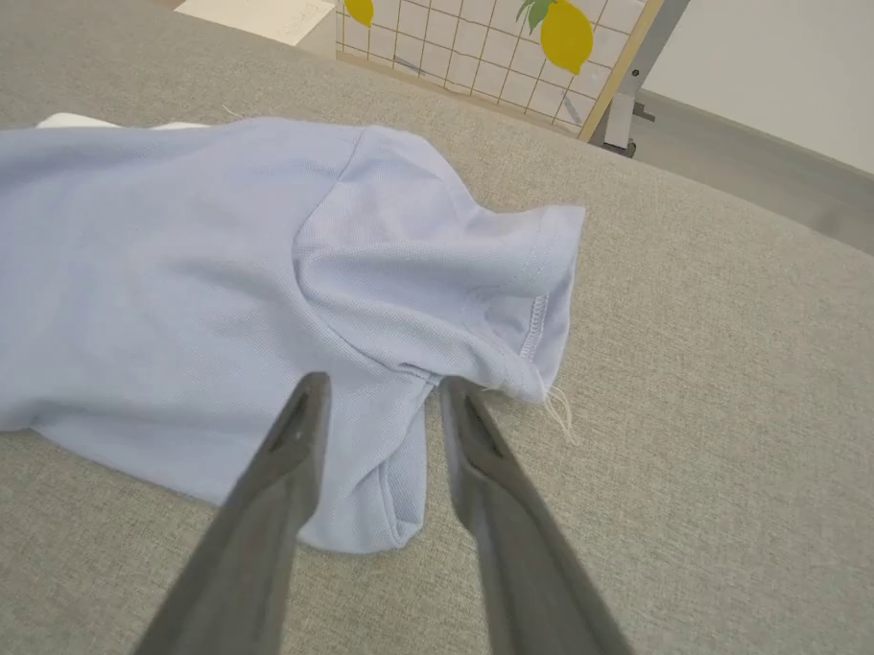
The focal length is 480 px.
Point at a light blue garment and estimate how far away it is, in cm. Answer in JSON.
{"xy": [92, 286], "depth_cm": 19.8}
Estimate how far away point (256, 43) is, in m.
0.352
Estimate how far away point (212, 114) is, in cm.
29.8
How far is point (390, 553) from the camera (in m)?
0.186
